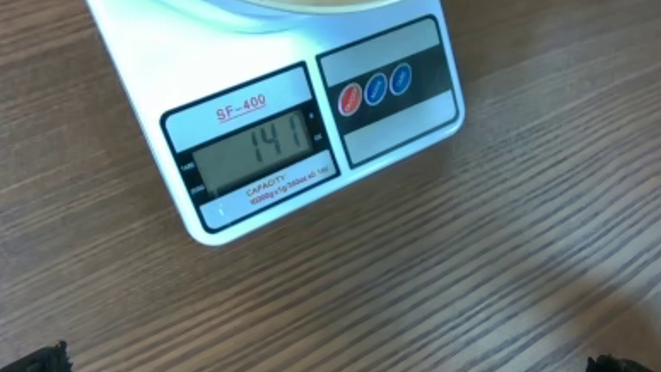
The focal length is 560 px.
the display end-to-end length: 5.0 cm
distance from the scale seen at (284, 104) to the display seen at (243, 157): 2.9 cm
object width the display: 2.0 cm
